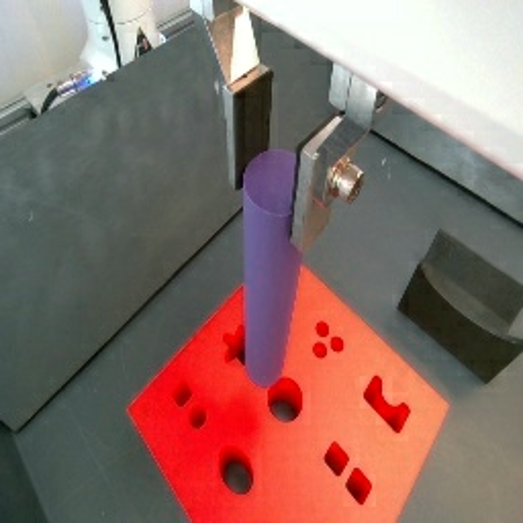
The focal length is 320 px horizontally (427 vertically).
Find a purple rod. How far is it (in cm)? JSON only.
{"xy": [272, 287], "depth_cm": 17.8}
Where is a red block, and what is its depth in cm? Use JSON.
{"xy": [352, 425], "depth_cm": 31.2}
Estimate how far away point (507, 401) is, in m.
0.37
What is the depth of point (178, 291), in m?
0.45
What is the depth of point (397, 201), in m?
0.53
